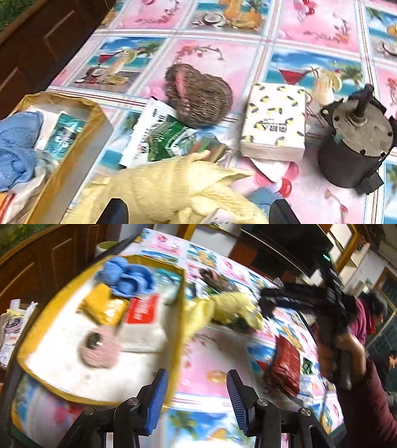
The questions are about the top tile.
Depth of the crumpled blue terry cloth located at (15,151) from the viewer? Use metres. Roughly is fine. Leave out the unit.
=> 0.22
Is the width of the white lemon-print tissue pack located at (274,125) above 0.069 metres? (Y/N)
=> N.
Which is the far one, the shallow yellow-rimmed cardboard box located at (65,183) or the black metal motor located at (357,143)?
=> shallow yellow-rimmed cardboard box
